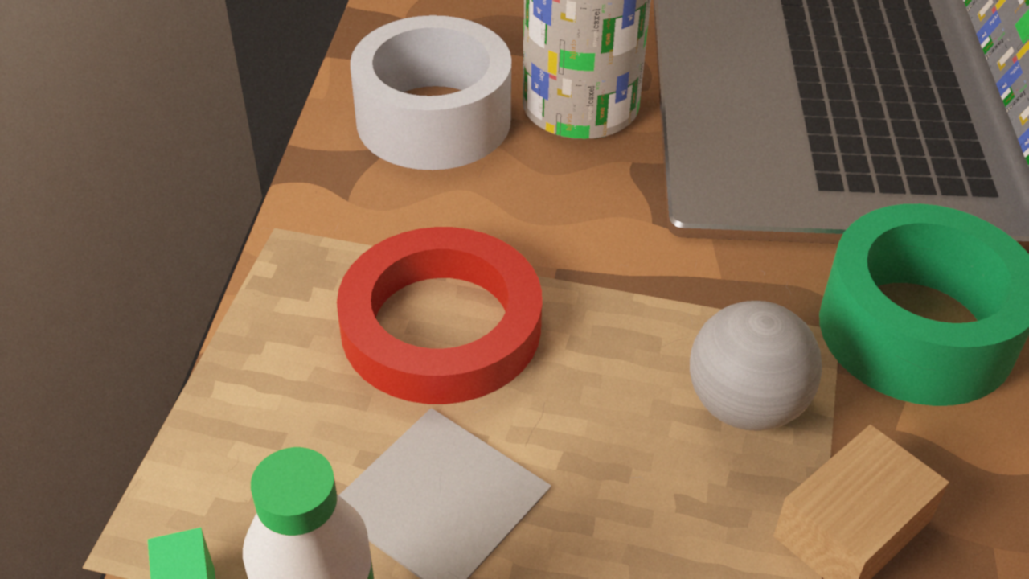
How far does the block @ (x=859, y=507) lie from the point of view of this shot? 55.3 cm
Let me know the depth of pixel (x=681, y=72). 82.5 cm
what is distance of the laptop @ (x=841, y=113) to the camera 79.3 cm
